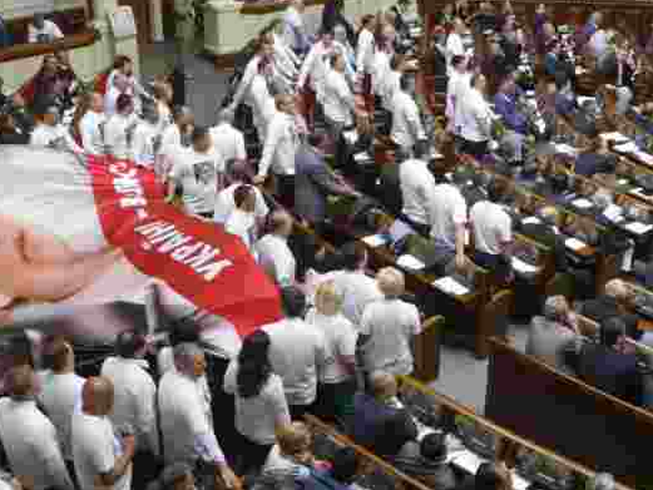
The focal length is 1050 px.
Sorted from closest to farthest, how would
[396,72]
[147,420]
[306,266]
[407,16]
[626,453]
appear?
1. [147,420]
2. [626,453]
3. [306,266]
4. [396,72]
5. [407,16]

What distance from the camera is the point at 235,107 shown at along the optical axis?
38.5ft

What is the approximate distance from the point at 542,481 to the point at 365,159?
5892 mm

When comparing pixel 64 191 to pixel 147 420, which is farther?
pixel 64 191

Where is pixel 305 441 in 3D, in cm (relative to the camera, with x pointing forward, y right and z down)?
(573, -12, 106)

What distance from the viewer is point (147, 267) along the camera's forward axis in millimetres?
6980

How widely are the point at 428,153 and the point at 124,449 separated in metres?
5.96

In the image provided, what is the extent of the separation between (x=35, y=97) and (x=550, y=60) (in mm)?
7548

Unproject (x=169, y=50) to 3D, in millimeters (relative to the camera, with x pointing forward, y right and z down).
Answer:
(18298, -2758, -3428)

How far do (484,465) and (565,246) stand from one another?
4300 mm

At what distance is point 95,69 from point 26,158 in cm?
774

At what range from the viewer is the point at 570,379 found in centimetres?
745

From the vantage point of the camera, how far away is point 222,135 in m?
9.99

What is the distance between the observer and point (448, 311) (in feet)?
30.1

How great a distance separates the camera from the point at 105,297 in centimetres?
667

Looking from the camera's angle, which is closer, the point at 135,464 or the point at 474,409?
the point at 135,464

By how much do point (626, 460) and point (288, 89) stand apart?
6118mm

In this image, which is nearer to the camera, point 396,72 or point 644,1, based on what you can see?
point 396,72

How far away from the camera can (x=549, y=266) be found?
31.5 ft

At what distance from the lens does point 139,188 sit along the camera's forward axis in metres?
8.10

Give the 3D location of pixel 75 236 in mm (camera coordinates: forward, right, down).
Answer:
(7249, -1758, -60)

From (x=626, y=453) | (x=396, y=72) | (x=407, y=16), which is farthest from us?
(x=407, y=16)

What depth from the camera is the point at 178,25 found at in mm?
18767
